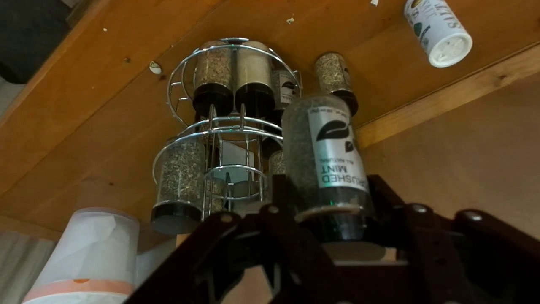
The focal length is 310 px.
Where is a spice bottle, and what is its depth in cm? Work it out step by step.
Pixel: (254, 95)
Opposite edges: (236, 82), (271, 83)
Apparent span = √((271 − 236)² + (83 − 82)²) = 35 px
Physical span ≈ 3.8 cm
Depth = focal length × physical span / apparent span = 310 × 3.8 / 35 = 33.7 cm
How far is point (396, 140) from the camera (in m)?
0.488
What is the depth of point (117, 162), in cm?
59.7
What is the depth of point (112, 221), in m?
0.735
